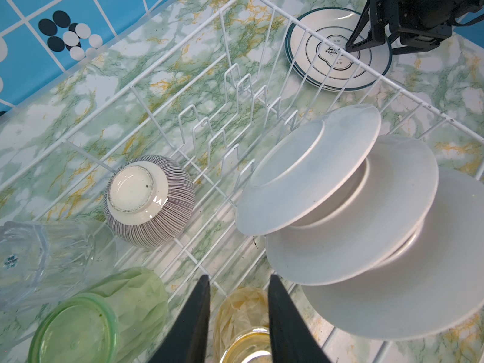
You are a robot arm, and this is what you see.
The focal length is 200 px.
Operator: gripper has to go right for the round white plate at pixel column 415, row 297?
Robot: Yes
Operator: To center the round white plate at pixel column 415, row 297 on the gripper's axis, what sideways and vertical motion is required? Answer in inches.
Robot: 4.8 inches to the right, then 1.9 inches down
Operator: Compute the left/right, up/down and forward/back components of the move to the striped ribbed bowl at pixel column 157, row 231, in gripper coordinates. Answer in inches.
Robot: 3.5 inches to the left, then 3.0 inches down, then 4.6 inches forward
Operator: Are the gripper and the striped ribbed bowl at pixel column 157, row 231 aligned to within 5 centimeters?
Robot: No
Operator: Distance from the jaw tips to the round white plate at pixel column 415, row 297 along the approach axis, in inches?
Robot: Roughly 1.0 inches
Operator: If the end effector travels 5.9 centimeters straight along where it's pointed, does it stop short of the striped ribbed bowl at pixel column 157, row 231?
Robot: Yes
